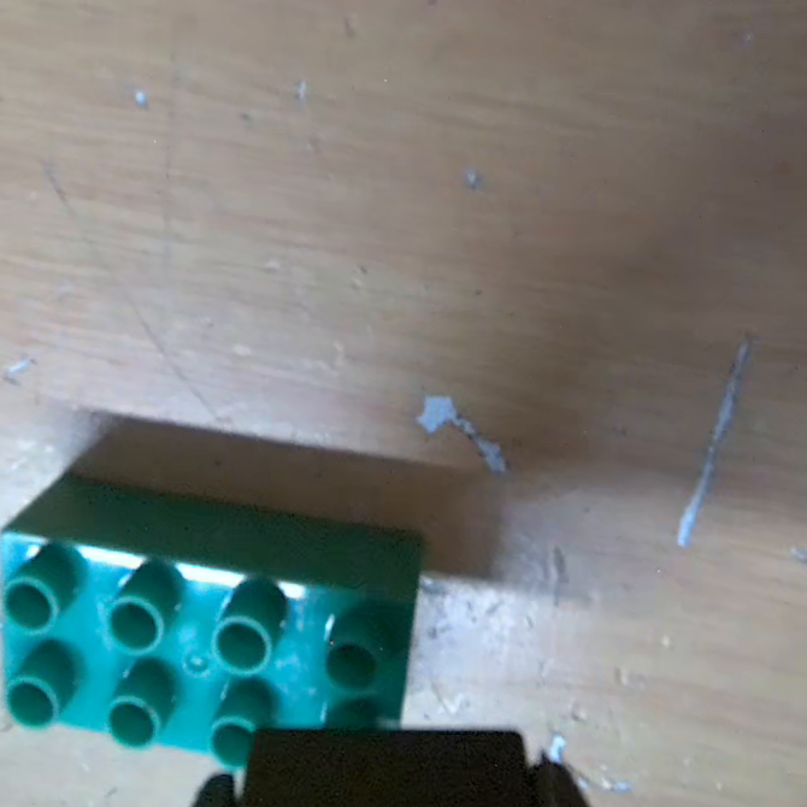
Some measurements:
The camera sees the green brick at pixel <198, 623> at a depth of 12cm.
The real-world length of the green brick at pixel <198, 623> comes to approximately 6cm.
